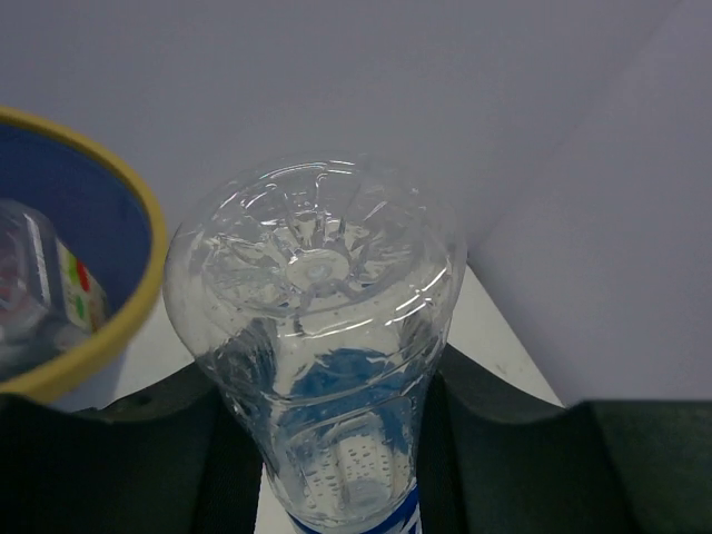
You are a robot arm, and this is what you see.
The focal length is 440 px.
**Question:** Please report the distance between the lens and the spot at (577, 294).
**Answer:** Maybe 81.4 centimetres.

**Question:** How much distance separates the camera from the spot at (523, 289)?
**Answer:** Maybe 90.4 centimetres.

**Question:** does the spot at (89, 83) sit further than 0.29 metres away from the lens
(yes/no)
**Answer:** Yes

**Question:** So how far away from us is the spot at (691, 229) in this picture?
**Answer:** 67.0 centimetres from the camera.

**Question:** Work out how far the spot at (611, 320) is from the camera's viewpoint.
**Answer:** That's 76.6 centimetres.

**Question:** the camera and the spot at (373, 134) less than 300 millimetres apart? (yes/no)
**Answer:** No

